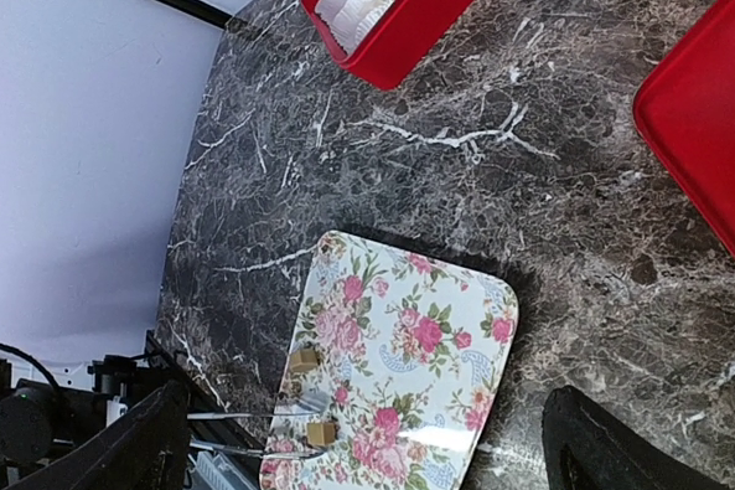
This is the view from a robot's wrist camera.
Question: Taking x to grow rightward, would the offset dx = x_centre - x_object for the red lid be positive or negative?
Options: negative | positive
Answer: negative

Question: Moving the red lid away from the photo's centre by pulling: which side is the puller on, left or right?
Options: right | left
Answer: right

